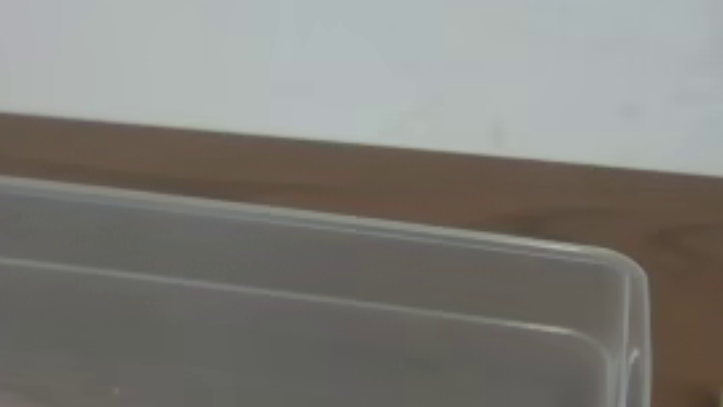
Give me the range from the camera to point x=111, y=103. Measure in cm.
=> 66.6 cm.
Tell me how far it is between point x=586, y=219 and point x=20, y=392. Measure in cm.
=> Estimated: 31.5 cm.
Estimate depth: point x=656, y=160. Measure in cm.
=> Depth: 57.9 cm.
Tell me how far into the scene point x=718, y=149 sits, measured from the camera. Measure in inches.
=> Around 22.2 in.
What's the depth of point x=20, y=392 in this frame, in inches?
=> Depth: 15.8 in.
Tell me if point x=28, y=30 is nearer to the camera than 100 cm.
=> Yes.
